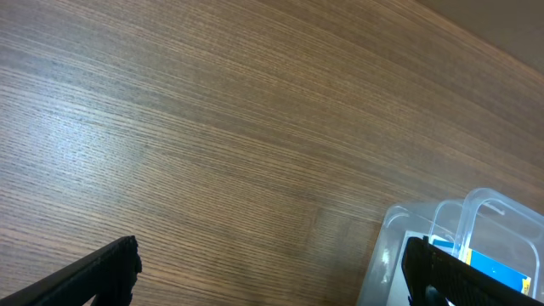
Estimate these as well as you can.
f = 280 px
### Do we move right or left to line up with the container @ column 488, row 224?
right

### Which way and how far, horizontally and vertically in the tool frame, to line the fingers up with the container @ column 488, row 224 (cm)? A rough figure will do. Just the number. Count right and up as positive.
[18, -8]

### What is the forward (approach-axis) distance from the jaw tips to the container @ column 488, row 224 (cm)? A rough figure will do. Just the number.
11

